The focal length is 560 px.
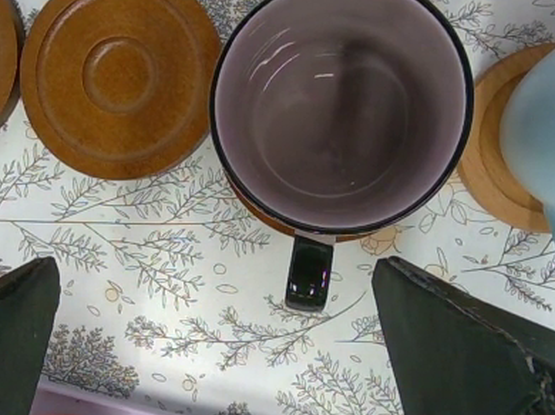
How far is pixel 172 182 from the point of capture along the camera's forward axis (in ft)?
0.959

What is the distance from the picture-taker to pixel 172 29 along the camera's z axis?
27.6 centimetres

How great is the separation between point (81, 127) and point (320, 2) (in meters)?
0.145

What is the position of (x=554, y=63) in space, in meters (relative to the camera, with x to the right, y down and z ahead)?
(0.098, -0.051, 0.207)

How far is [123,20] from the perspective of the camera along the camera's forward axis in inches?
10.94

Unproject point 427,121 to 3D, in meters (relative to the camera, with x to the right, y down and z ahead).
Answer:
(0.059, -0.035, 0.230)

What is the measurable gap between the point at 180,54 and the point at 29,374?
0.636 feet

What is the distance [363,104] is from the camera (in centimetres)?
27.3

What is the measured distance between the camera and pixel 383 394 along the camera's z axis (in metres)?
0.295

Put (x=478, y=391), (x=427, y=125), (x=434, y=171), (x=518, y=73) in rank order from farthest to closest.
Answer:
(x=518, y=73)
(x=427, y=125)
(x=434, y=171)
(x=478, y=391)

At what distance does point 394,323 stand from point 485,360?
4.6 cm

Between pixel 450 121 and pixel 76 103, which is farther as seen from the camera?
pixel 76 103

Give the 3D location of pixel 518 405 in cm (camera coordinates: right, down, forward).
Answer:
(3.4, 2.8, 8.2)

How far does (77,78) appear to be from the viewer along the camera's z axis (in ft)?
0.924

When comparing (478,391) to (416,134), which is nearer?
(478,391)

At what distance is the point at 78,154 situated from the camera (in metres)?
0.282

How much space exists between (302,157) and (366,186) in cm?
3.4

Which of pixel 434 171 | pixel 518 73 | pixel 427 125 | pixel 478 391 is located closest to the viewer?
pixel 478 391

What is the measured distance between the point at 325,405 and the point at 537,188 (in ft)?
0.498

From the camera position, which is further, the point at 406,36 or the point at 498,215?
the point at 498,215

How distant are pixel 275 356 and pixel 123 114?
15.0 centimetres

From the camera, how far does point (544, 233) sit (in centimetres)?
28.0

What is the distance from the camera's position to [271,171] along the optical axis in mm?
270
